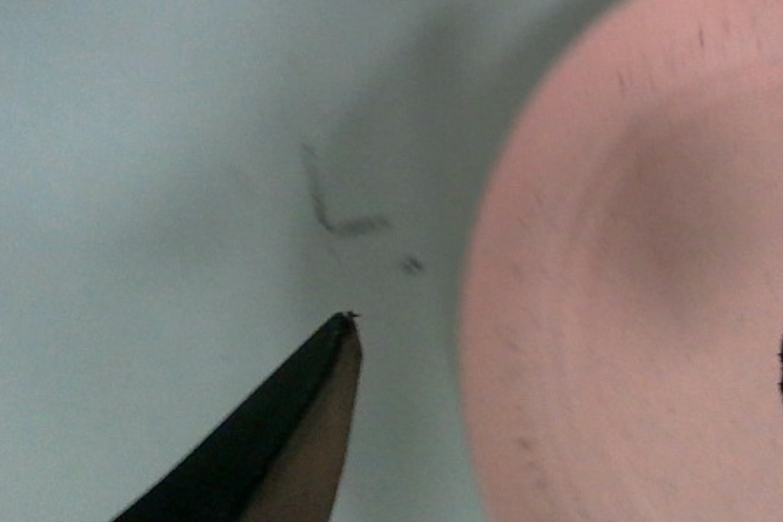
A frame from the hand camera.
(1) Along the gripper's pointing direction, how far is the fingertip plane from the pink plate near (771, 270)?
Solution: 3.7 inches.
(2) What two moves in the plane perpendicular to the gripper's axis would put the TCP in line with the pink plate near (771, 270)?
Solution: Right by 3.1 inches, then down by 2.6 inches.
